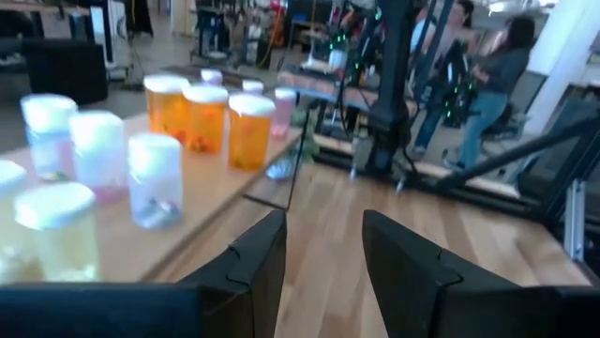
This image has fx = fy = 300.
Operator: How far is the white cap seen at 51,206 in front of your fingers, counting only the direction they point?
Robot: 2.1 centimetres
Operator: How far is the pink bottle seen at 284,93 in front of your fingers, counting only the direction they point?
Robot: 32.6 centimetres
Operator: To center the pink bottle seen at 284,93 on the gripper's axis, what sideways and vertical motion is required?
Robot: left: 3.5 centimetres, up: 1.4 centimetres
